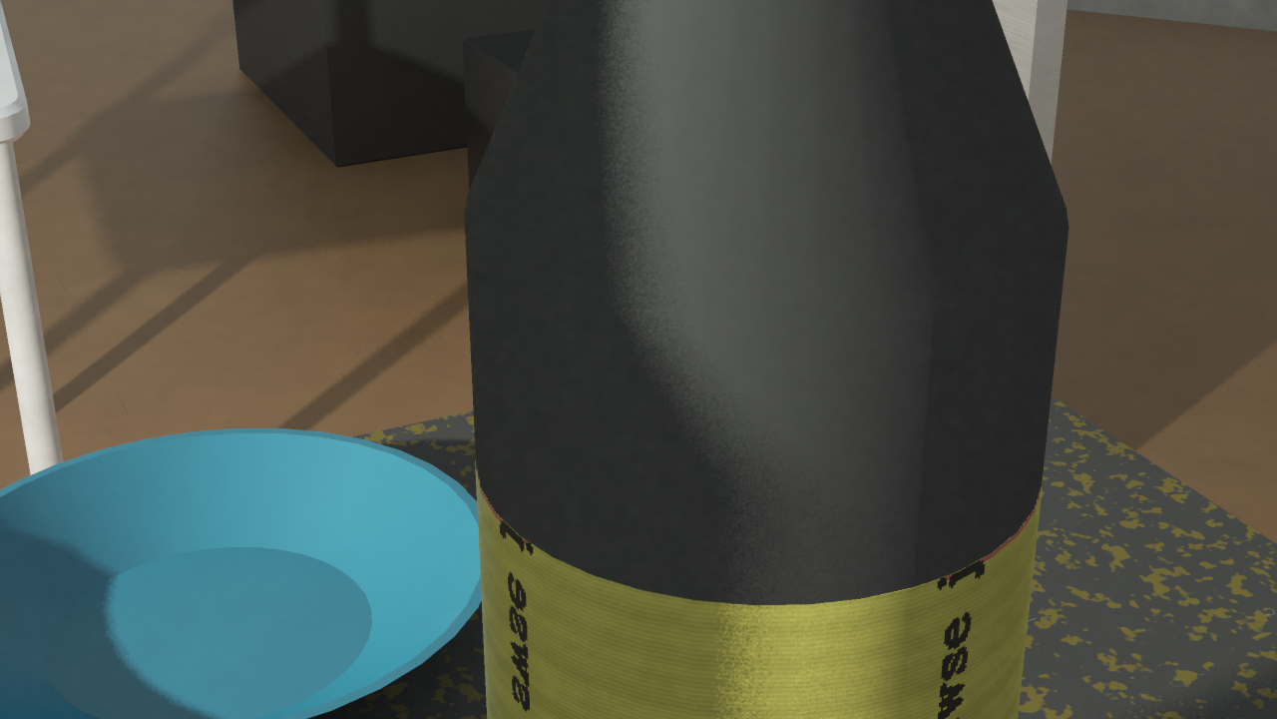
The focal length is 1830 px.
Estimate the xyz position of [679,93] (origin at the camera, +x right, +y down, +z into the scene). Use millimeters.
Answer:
(5, -29, 200)

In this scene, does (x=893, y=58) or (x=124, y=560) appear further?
(x=124, y=560)

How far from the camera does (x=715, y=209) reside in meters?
0.199

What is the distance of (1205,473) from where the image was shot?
1.841 m

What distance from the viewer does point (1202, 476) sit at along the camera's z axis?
6.022ft

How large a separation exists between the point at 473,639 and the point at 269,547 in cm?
7.0

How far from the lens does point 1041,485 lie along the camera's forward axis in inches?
9.44

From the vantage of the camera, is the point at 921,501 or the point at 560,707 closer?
the point at 921,501

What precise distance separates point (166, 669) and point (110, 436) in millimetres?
1529

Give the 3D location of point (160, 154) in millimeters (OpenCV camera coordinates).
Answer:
(-709, -304, 2718)

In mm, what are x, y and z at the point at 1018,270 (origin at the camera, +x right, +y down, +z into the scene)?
(43, -10, 210)

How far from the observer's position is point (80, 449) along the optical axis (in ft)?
6.210

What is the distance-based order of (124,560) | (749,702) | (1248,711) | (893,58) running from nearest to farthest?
(893,58)
(749,702)
(1248,711)
(124,560)

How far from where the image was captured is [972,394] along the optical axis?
0.692ft

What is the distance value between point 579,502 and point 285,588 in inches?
11.22

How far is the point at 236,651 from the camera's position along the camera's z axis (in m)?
0.460

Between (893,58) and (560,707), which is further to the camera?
(560,707)

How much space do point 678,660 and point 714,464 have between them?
2.8 centimetres

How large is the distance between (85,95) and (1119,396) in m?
1.791

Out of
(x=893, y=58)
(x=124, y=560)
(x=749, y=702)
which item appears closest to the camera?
(x=893, y=58)

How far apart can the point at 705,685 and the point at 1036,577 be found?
295mm

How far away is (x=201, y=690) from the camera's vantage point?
1.461 ft

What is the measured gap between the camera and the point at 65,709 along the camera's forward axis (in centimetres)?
43.5
